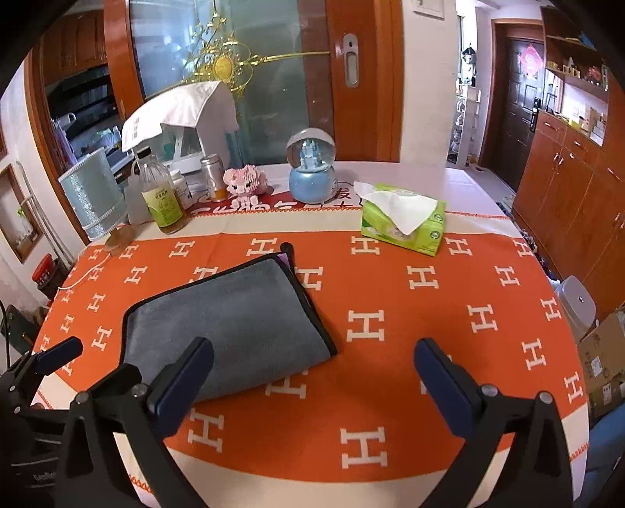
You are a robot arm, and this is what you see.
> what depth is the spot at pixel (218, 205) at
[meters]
Depth: 0.522m.
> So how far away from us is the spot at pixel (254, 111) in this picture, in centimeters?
It's 58.3cm away.
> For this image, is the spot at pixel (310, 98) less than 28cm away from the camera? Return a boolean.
False
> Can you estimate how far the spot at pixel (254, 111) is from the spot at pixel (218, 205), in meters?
I get 0.328m.
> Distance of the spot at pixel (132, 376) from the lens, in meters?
Somewhere near 0.097m.
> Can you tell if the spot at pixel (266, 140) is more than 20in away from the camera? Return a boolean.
True
